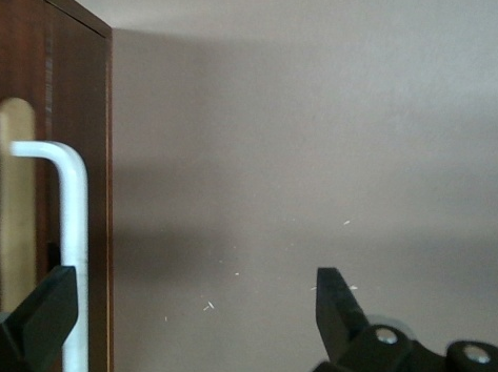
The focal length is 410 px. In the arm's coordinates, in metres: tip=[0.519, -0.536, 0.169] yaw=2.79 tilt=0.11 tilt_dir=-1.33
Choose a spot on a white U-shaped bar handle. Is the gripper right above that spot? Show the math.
White U-shaped bar handle: at (63, 156)
Where the gripper would land: (223, 210)
Gap right in the picture ≈ -0.062 m
Gap up in the picture ≈ 0.054 m
Picture right, in the arm's axes = (cos(yaw), sin(yaw)) = (cos(2.79), sin(2.79)) = (-0.939, 0.344)
Picture up, in the arm's axes = (-sin(yaw), cos(yaw)) = (-0.344, -0.939)
Move = gap right × picture right + gap up × picture up = -0.062 × (-0.939, 0.344) + 0.054 × (-0.344, -0.939) = (0.040, -0.072) m
Target = tip + move = (0.519, -0.536) + (0.040, -0.072) = (0.559, -0.608) m
Length of the move = √(0.040² + (-0.072)²) = 0.082 m
Lined up (within 0.02 m)? 0.082 ≥ 0.02, so no
